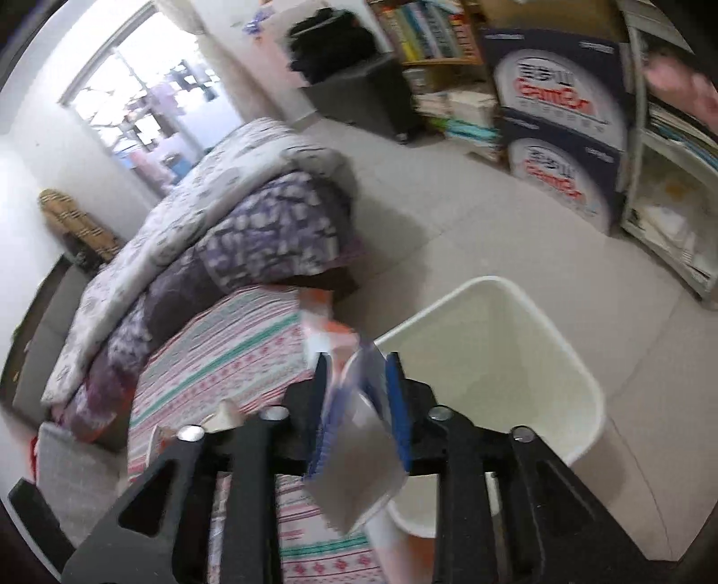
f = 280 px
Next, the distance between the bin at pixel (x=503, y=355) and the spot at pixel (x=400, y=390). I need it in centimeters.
approx. 35.2 centimeters
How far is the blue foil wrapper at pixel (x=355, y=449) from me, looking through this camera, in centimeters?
approx. 8.5 centimeters
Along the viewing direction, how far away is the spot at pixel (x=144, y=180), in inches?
approx. 75.4 inches
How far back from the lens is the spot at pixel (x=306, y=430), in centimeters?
approx. 7.3 centimeters
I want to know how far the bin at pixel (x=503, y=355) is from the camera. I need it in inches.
approx. 14.6 inches
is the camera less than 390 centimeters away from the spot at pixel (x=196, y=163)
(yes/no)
yes
